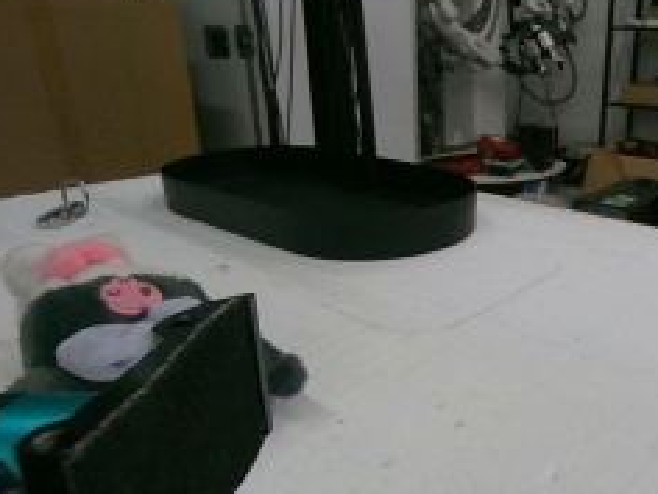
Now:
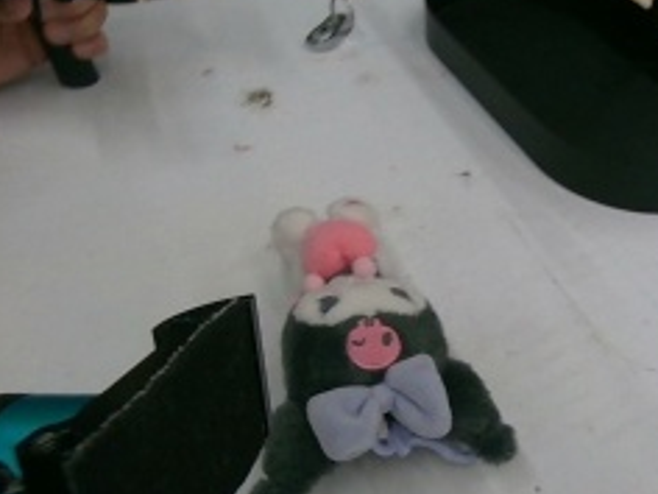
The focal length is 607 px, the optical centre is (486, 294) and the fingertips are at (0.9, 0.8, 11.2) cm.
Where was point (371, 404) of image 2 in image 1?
[134, 331]
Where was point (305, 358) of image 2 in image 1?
[51, 318]
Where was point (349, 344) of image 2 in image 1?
[103, 295]
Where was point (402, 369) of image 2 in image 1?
[166, 305]
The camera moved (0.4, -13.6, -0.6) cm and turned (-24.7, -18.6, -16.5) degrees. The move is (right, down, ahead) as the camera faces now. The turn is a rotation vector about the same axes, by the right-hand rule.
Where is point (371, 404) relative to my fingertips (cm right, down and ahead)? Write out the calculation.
Match in image 1: (134, 331)
Lens distortion: small
With the camera's turn undone = (134, 331) rotated by (24.7, 18.6, 16.5) degrees = (383, -3)
Disparity in y = -3 - 404 = -407 px
Pixels from centre = -3 - 294 = -297 px
Depth = (focal length * move down - pixels from centre * move ahead) / disparity = (607 * (-13.6) - (-297) * (-0.6)) / (-407) = (-8255.2 - 178.2) / (-407) = -8433.4 / (-407) = 20.7 cm
Right of the camera = (x - centre x) * depth / focal length = (371 - 486) * 20.7 / 607 = -3.9 cm
Down from the camera = (y - centre y) * depth / focal length = (404 - 294) * 20.7 / 607 = 3.8 cm
Offset = (right, down, depth) - fingertips = (-3.9, 3.8, 20.7) - (0.9, 0.8, 11.2) = (-4.8, 3.0, 9.5) cm
Is that point where the fingertips would close? no
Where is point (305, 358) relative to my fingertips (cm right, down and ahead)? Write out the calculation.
Match in image 1: (51, 318)
Lens distortion: small
With the camera's turn undone = (51, 318) rotated by (24.7, 18.6, 16.5) degrees = (316, -33)
Disparity in y = -33 - 358 = -391 px
Pixels from centre = -33 - 294 = -327 px
Depth = (focal length * move down - pixels from centre * move ahead) / disparity = (607 * (-13.6) - (-327) * (-0.6)) / (-391) = (-8255.2 - 196.2) / (-391) = -8451.4 / (-391) = 21.6 cm
Right of the camera = (x - centre x) * depth / focal length = (305 - 486) * 21.6 / 607 = -6.4 cm
Down from the camera = (y - centre y) * depth / focal length = (358 - 294) * 21.6 / 607 = 2.3 cm
Offset = (right, down, depth) - fingertips = (-6.4, 2.3, 21.6) - (0.9, 0.8, 11.2) = (-7.3, 1.5, 10.4) cm
Is that point where the fingertips would close? no
